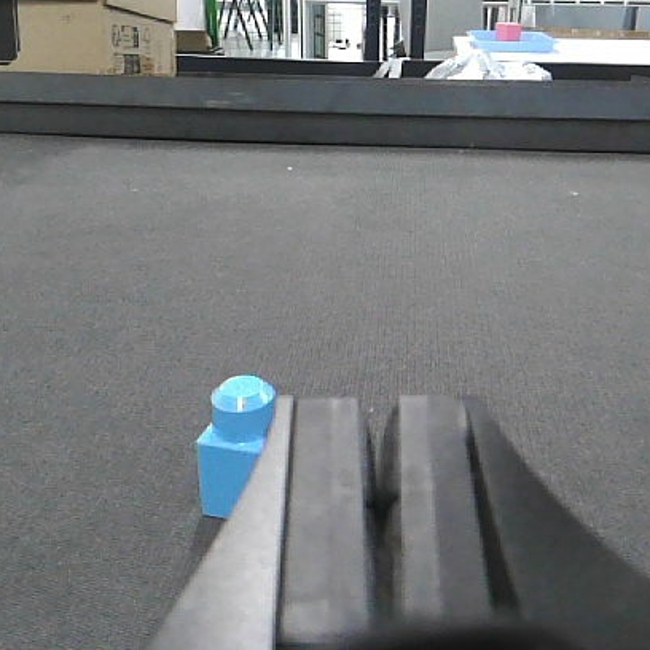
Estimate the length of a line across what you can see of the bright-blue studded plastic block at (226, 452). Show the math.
Actual span ≈ 6.2 cm
Opposite edges: (206, 515), (252, 376)
Span in pixels = √((252 - 206)² + (515 - 376)²) = 146 px
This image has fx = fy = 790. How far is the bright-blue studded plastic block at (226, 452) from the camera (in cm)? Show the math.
Depth = focal length × actual span / span in pixels = 790 × 6.2 / 146 = 33.5 cm
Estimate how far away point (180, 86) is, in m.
0.945
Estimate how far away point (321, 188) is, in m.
0.784
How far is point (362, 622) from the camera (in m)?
0.072
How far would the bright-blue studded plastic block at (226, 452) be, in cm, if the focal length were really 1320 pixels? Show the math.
Depth = focal length × actual span / span in pixels = 1320 × 6.2 / 146 = 56.1 cm
